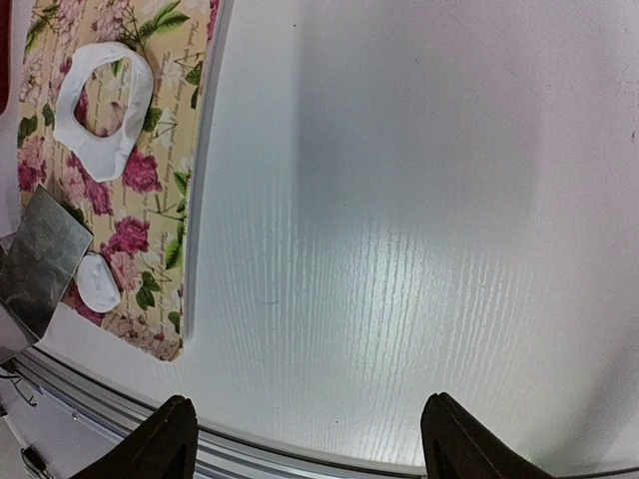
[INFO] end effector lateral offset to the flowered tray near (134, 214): 4.9 inches left
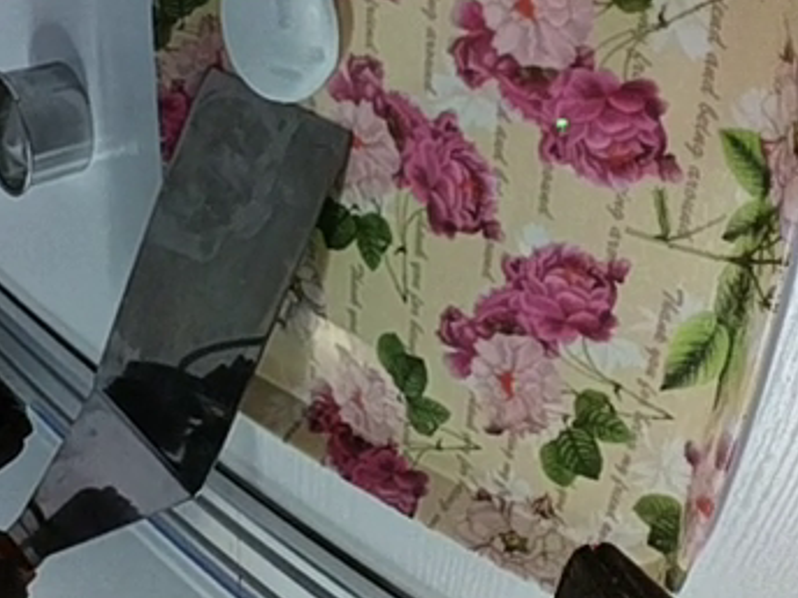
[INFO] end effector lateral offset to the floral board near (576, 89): 2.5 inches right
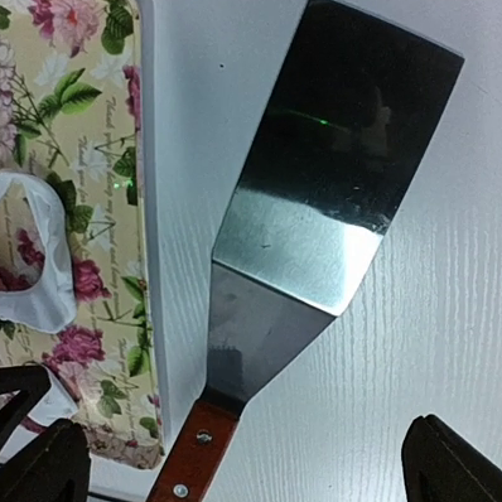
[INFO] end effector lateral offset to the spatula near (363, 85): 1.8 inches right
